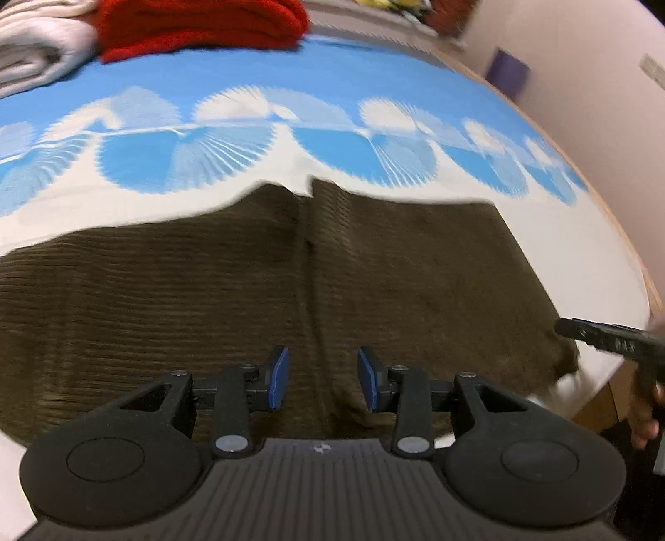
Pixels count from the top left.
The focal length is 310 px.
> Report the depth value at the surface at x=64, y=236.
About 20.4 cm.
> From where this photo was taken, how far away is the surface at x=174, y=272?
About 23.0 cm.
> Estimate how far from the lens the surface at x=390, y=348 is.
About 24.3 cm.
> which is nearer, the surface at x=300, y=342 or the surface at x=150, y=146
The surface at x=300, y=342.
